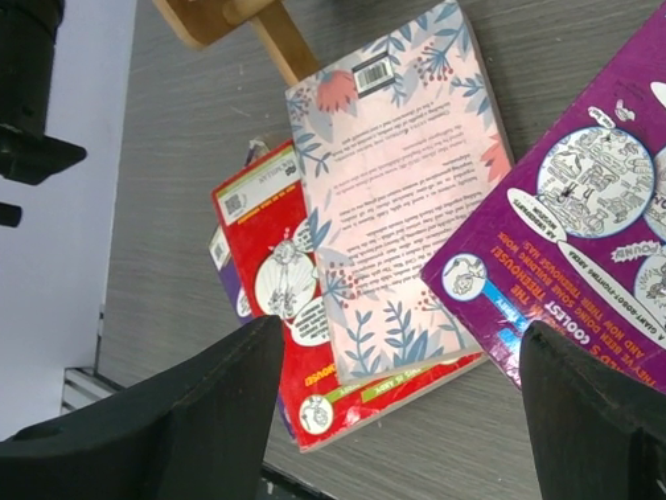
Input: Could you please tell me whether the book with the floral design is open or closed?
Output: It is closed.
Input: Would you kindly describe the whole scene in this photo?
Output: Several books lie overlapping on a grey, wood-look surface, including a pale pink one with flowers, a red one and a purple one with cartoon drawings. Dark gripper fingers reach in from the bottom corners, and part of a wooden object is visible at the top. A pale surface and a black object appear on the left.
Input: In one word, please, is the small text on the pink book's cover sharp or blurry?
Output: Blurry
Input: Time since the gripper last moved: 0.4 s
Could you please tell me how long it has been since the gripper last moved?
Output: 0.4 s
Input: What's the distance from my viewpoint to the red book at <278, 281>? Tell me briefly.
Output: Measured from the camera, the red book at <278, 281> is 38.2 centimeters away.
